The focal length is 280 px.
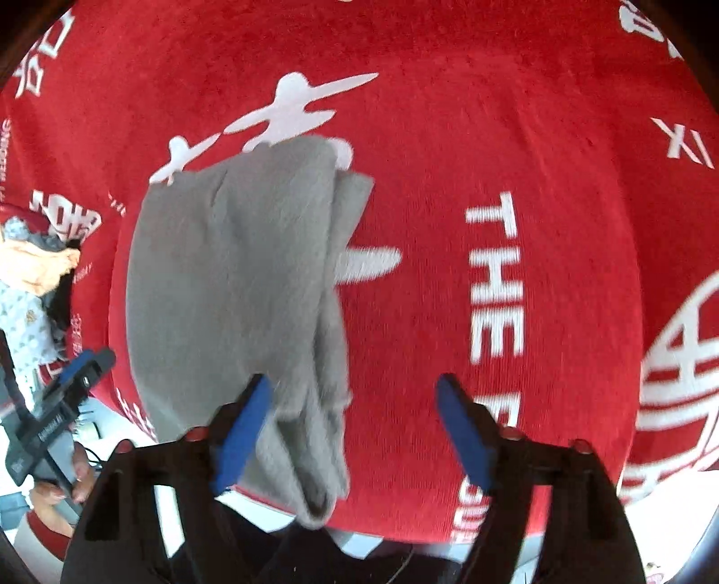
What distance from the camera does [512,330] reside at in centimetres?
15.5

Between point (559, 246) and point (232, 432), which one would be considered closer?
point (232, 432)

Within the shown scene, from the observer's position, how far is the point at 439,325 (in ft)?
0.558

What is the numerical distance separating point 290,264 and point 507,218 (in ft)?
0.460

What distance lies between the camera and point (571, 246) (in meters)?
0.143

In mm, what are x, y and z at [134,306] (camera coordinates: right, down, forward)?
(-206, 1, 201)

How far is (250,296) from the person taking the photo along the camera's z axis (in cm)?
15.1

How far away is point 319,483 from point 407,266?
156mm

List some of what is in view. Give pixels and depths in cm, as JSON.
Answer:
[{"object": "garment", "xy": [234, 287], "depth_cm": 15.9}]

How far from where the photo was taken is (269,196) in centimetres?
15.0

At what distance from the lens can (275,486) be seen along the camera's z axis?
0.150 m

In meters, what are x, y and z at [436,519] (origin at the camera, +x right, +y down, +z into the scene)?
(0.069, 0.179, 0.173)

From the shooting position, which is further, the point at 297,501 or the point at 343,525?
the point at 343,525

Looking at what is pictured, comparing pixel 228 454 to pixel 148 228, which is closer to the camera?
pixel 228 454

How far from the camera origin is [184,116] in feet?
0.850

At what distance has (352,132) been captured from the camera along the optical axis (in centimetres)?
20.5

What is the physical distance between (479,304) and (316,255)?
0.105 meters

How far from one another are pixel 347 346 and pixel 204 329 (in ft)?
0.330
